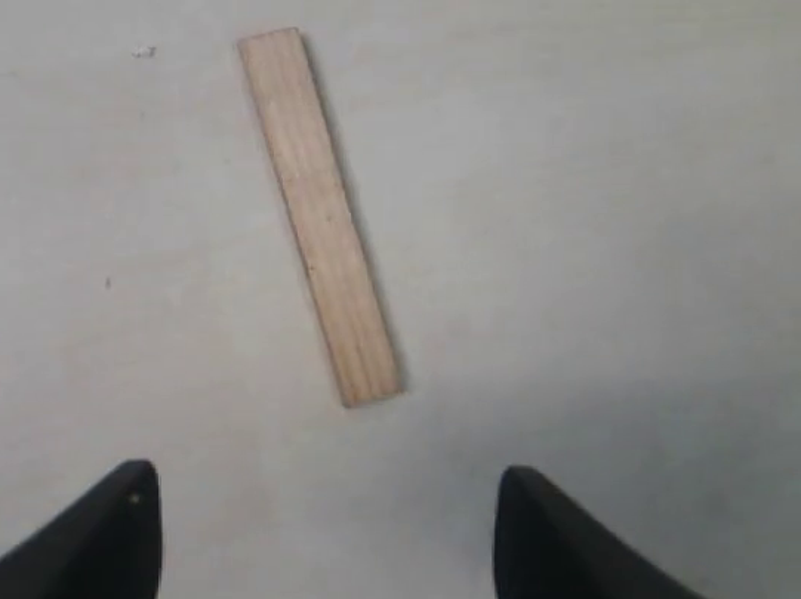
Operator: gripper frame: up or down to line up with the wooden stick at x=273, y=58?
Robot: Shift up.
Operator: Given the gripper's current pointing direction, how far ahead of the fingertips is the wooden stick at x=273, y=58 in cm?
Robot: That'd be 12.6 cm.
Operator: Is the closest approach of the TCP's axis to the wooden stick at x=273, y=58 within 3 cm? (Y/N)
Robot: N
